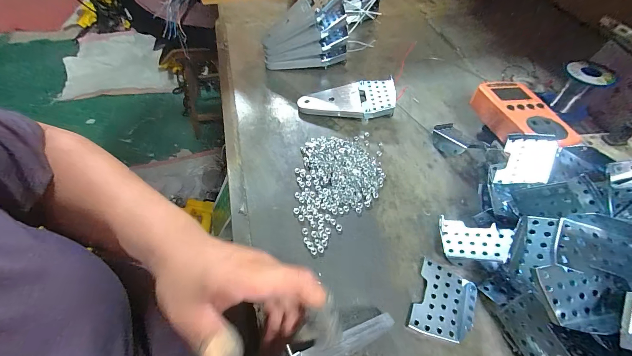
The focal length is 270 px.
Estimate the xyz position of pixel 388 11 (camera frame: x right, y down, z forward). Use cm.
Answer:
(15.9, -36.3, 59.1)

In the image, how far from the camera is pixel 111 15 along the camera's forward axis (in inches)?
81.55

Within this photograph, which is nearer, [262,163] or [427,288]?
[427,288]

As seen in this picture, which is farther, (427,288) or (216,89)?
(216,89)

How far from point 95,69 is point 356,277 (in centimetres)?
240.7

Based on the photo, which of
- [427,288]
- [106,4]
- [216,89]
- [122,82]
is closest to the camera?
[427,288]

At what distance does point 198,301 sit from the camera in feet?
0.58

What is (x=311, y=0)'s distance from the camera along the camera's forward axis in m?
0.40

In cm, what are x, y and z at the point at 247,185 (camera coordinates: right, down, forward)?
(-8.4, 1.0, 33.0)

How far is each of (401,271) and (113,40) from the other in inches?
99.73

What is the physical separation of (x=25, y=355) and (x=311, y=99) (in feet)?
1.20

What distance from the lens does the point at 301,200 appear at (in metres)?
0.32

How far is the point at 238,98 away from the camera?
422 mm

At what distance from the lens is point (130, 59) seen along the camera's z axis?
6.230 feet

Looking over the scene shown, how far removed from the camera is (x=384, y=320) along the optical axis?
22.4cm

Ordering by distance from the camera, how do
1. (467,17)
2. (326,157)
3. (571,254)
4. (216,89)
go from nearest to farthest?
(571,254)
(326,157)
(467,17)
(216,89)

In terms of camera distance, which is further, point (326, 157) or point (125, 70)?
point (125, 70)

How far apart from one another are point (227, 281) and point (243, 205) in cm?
13.7

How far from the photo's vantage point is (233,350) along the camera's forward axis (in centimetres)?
15.4

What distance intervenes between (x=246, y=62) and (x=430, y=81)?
0.32 metres

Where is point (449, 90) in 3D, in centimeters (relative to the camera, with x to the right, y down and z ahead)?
(22.0, -14.3, 44.4)

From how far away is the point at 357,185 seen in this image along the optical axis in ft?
1.07

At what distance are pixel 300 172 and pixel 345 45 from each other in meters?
0.24
